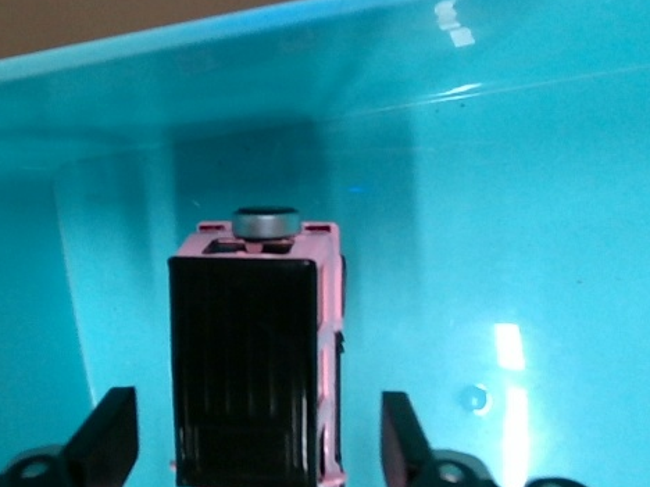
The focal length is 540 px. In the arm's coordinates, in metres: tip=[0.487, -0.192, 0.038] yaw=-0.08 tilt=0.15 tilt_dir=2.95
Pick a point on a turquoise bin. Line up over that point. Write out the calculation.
Turquoise bin: at (511, 131)
Where the gripper would land: (262, 412)
Offset right in the picture ≈ 0.081 m
Offset up in the picture ≈ 0.086 m
Picture right, in the arm's axes = (cos(yaw), sin(yaw)) = (cos(-0.08), sin(-0.08)) = (0.997, -0.080)
Picture up, in the arm's axes = (-sin(yaw), cos(yaw)) = (0.080, 0.997)
Move = offset right × picture right + offset up × picture up = 0.081 × (0.997, -0.080) + 0.086 × (0.080, 0.997) = (0.088, 0.079) m
New position = tip + move = (0.487, -0.192) + (0.088, 0.079) = (0.575, -0.113) m
Distance to move = √(0.088² + 0.079²) = 0.118 m
Lined up before the move (within 0.02 m)? 0.118 ≥ 0.02, so no
